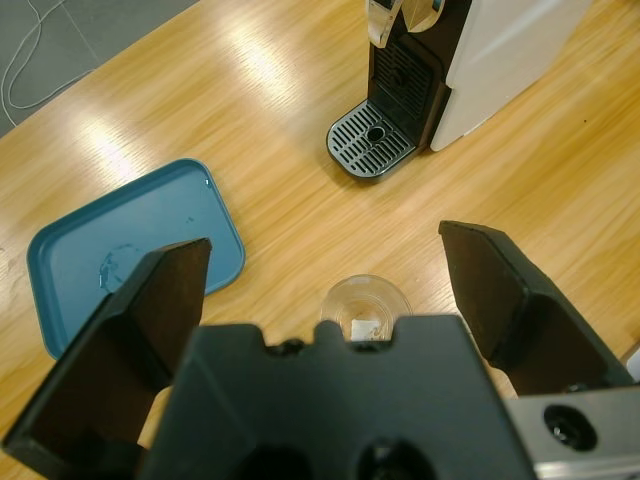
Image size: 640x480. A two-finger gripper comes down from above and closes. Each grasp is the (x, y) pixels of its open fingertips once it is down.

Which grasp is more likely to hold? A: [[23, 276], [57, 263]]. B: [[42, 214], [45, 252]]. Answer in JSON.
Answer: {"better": "A", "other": "slips"}

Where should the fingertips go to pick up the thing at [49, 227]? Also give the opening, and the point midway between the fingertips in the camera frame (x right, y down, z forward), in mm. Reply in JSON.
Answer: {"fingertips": [[87, 193], [95, 229]], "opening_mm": 53, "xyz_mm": [-286, -58, 359]}

